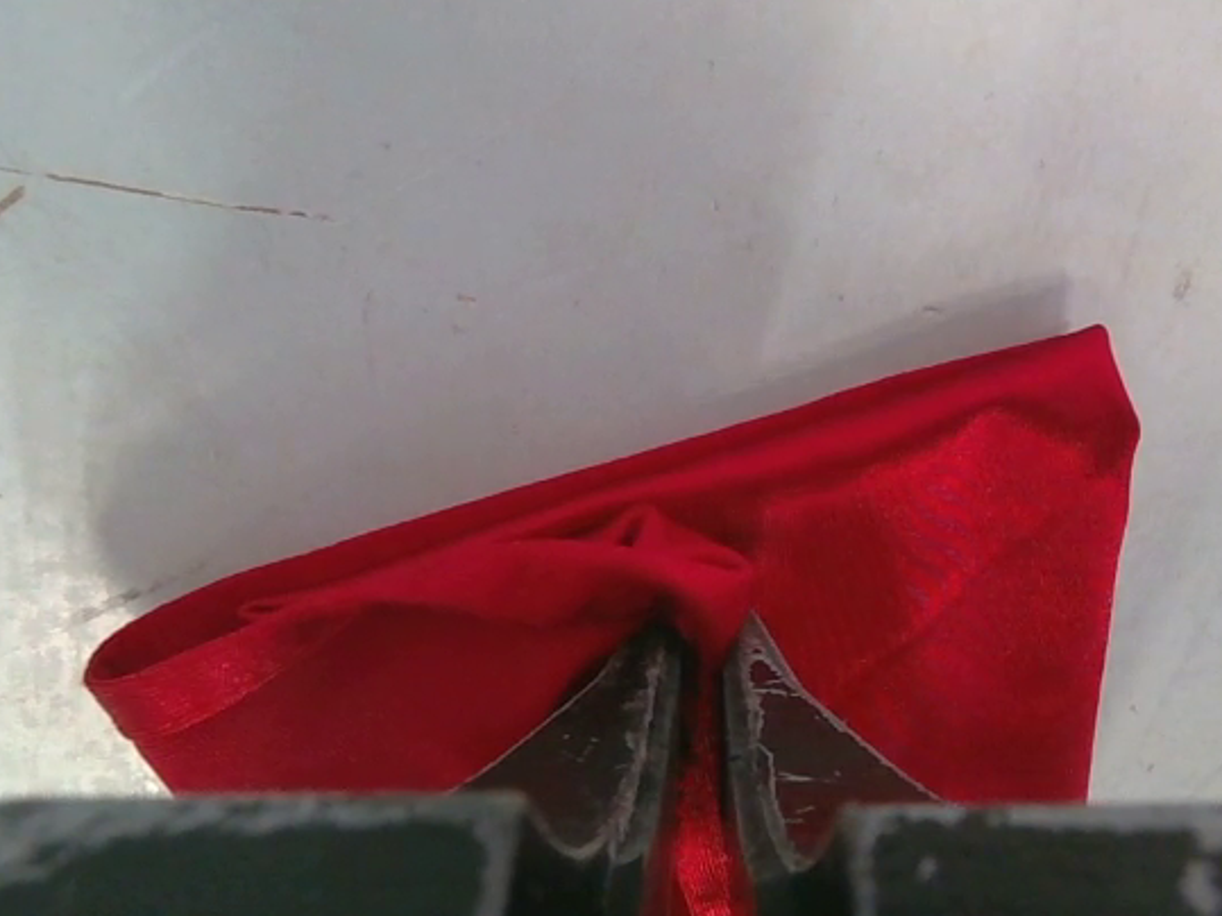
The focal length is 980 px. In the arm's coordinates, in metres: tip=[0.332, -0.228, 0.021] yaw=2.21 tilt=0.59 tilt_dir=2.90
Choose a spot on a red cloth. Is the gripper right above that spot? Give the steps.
Red cloth: pixel (894, 515)
Where the gripper would land: (673, 591)
Offset right in the picture ≈ 0.037 m
Offset up in the picture ≈ 0.008 m
Picture right, in the arm's axes = (cos(yaw), sin(yaw)) = (cos(2.21), sin(2.21)) = (-0.597, 0.803)
Picture up, in the arm's axes = (-sin(yaw), cos(yaw)) = (-0.803, -0.597)
Move = offset right · picture right + offset up · picture up = 0.037 · (-0.597, 0.803) + 0.008 · (-0.803, -0.597) = (-0.029, 0.025) m
Goal = tip + move = (0.332, -0.228) + (-0.029, 0.025) = (0.303, -0.203) m
Length of the move = √((-0.029)² + 0.025²) = 0.038 m
Lined up (within 0.02 m)? 0.038 ≥ 0.02, so no
